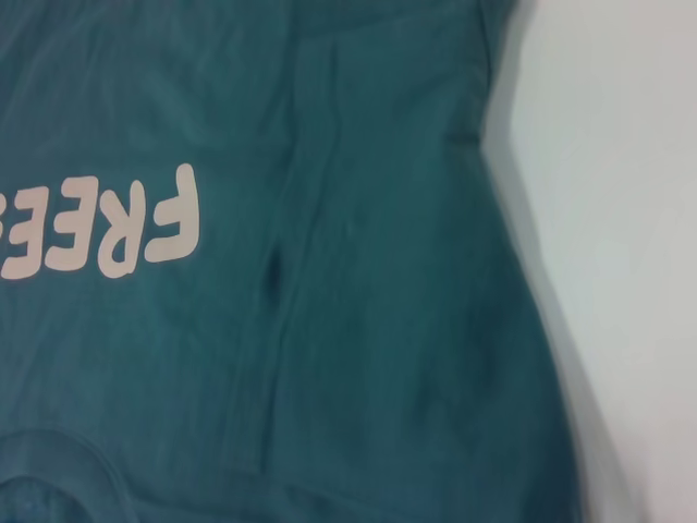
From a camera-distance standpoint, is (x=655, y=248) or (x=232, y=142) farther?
(x=232, y=142)

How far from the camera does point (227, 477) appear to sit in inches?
11.35

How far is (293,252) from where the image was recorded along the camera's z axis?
293mm

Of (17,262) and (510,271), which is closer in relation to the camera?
(510,271)

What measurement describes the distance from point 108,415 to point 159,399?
0.113ft

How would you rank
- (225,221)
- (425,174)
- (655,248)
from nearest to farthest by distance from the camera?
1. (655,248)
2. (425,174)
3. (225,221)

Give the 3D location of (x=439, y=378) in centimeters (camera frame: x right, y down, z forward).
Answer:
(3.2, 4.3, 24.8)

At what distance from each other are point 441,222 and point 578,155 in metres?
0.056

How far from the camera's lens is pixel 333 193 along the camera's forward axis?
0.946 feet

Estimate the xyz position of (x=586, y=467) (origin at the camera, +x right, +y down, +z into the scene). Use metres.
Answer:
(0.080, 0.070, 0.228)

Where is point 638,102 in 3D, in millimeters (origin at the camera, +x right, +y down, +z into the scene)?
(102, -58, 239)

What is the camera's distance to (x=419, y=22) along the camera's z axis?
0.283 m

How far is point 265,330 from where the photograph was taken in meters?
0.292

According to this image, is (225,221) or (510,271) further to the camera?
(225,221)

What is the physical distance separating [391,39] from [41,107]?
0.240m

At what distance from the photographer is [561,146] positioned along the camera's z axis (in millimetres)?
250

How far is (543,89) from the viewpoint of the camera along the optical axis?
0.845ft

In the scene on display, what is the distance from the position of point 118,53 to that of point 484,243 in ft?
0.835

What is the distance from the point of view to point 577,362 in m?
0.234

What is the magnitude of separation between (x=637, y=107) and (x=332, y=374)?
15.3cm

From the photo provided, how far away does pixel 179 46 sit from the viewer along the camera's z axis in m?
0.359

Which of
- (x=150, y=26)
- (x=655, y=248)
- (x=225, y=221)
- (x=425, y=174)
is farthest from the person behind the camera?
(x=150, y=26)
